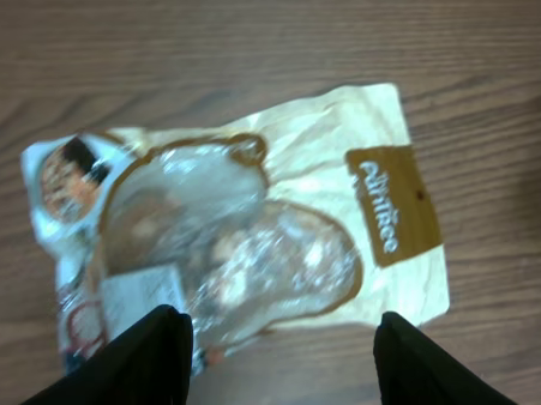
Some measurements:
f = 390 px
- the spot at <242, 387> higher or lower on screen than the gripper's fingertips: lower
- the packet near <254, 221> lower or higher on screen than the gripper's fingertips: higher
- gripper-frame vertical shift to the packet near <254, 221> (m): down: 0.049
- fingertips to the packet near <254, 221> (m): 0.143
